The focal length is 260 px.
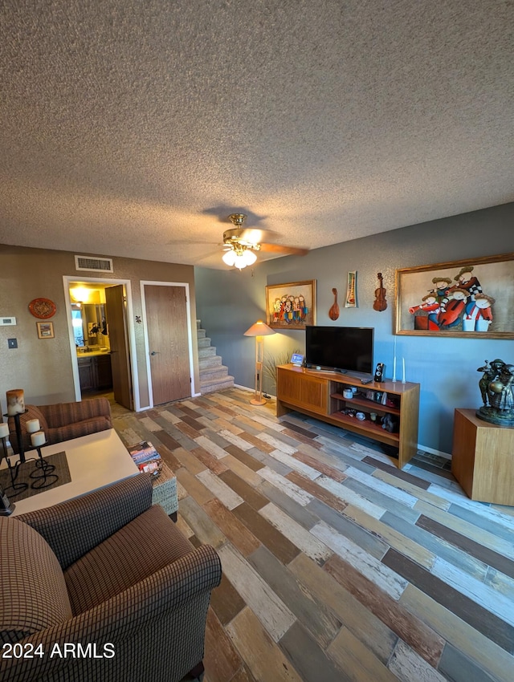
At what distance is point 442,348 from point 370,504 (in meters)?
1.68

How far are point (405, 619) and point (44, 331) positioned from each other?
4.34 m

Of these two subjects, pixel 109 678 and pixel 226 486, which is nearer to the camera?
pixel 109 678

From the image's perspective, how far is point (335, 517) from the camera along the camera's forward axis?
1.92 metres

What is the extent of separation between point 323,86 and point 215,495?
2670 millimetres

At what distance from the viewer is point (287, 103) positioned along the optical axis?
1102 mm

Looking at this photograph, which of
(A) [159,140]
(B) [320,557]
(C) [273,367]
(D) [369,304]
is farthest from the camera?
(C) [273,367]

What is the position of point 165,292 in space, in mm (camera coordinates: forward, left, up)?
(4383, 1579, 834)

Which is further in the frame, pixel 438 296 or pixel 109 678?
pixel 438 296

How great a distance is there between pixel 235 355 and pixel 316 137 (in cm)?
433

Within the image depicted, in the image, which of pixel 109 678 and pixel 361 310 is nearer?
pixel 109 678

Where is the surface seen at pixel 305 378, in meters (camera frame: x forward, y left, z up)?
(3.36, -0.64, -0.49)

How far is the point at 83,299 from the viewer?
542 centimetres

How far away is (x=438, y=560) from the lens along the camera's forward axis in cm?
159

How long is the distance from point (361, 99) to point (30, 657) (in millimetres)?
2148

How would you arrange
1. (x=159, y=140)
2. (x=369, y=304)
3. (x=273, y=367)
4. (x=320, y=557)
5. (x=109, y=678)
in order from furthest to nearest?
(x=273, y=367), (x=369, y=304), (x=320, y=557), (x=159, y=140), (x=109, y=678)

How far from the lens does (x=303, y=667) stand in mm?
1123

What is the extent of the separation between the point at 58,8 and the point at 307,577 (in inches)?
104

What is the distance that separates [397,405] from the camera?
2.67 metres

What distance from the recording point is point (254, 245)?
2.48m

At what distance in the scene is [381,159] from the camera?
4.95 feet

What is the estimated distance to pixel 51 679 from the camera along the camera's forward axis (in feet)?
2.31

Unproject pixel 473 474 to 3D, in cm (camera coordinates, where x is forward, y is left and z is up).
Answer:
(207, -175, -108)
